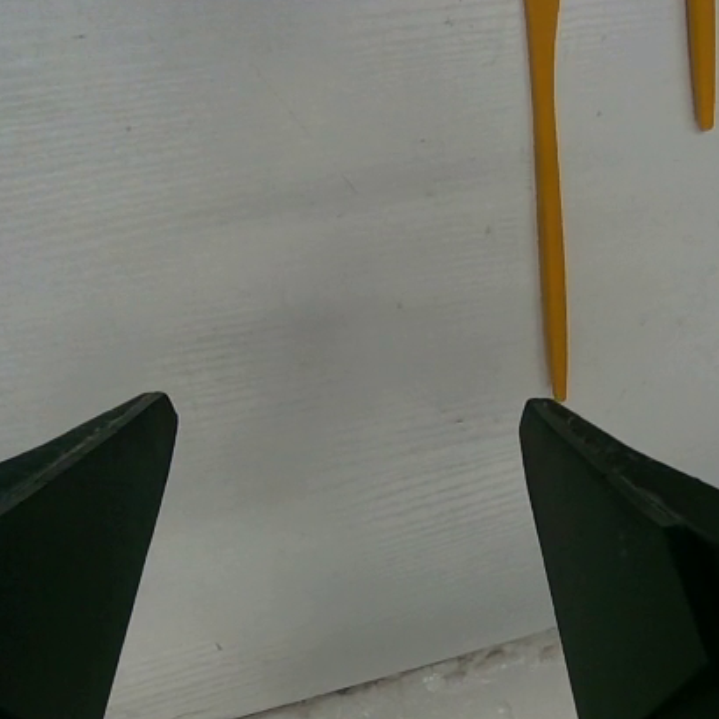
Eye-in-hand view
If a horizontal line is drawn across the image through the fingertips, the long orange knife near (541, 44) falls above it.
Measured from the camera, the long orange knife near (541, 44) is 21.4 centimetres away.
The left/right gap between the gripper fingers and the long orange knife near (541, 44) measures 5.8 centimetres right.
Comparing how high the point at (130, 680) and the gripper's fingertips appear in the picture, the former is lower.
